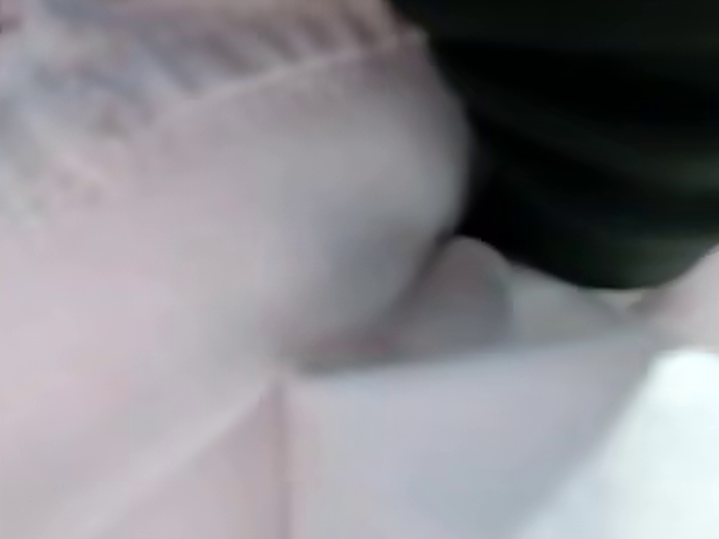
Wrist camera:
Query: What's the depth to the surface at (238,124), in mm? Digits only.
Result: 78
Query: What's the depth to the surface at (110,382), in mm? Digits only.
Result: 74
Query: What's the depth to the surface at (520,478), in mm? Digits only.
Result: 73
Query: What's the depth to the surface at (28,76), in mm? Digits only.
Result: 71
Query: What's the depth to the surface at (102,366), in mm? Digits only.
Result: 74
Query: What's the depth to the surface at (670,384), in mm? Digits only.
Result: 82
